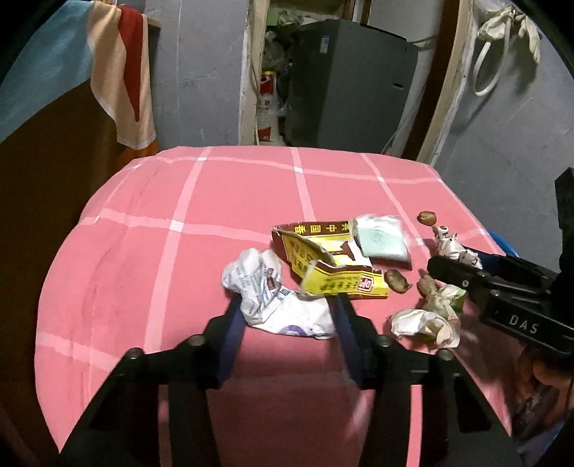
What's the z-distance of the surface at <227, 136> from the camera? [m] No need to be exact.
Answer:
Approx. 0.53 m.
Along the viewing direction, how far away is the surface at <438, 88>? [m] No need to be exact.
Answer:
Approx. 0.54 m.
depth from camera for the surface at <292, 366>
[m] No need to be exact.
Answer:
Approx. 0.10 m.
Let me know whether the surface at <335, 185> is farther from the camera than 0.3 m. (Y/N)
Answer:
N.
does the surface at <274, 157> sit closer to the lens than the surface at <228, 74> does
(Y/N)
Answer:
Y.
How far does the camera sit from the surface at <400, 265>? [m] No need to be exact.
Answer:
Approx. 0.16 m.
